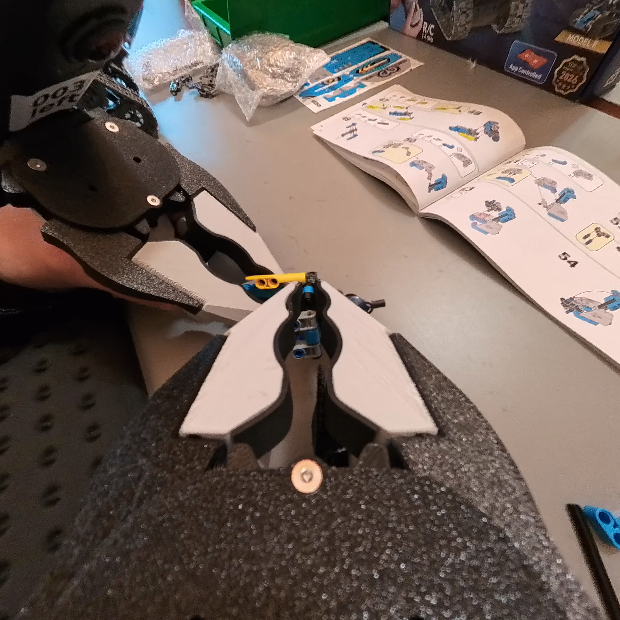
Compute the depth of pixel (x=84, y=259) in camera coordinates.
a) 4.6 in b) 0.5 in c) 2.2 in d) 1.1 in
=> a
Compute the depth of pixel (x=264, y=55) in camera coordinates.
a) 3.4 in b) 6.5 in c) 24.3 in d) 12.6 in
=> d
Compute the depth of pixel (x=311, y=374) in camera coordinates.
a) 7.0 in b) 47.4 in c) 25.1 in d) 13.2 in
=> a
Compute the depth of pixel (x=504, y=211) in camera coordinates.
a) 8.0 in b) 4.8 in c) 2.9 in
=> a
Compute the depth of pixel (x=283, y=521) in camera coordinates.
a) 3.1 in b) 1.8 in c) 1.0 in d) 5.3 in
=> b
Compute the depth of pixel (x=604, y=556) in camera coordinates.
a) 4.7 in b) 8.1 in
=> a
